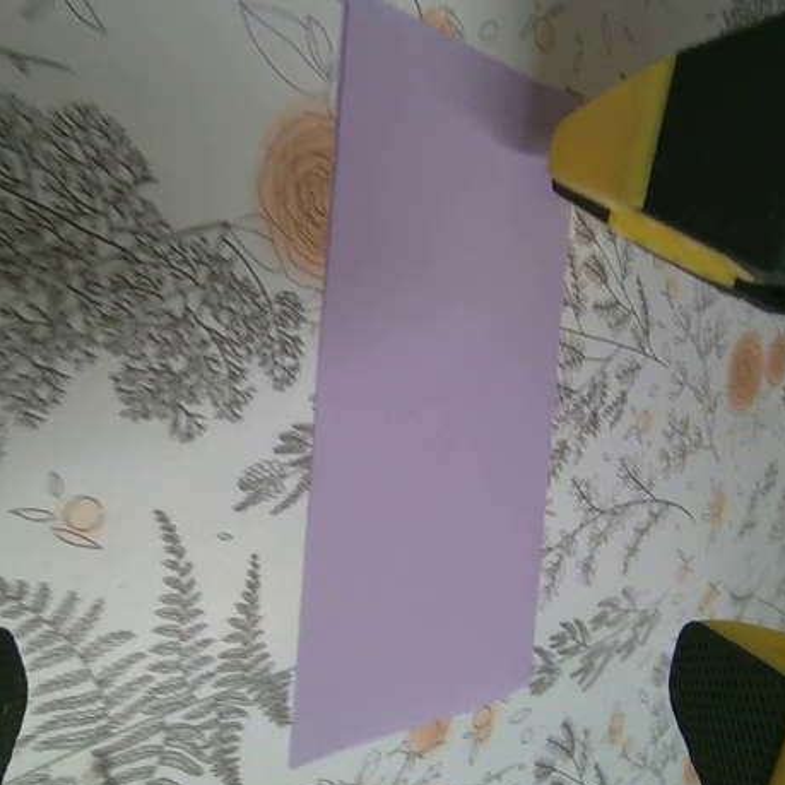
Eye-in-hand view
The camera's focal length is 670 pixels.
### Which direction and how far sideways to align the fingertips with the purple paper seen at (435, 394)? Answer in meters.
Looks like 0.027 meters right.

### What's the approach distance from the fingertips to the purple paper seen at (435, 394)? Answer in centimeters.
Estimated 10.5 centimeters.

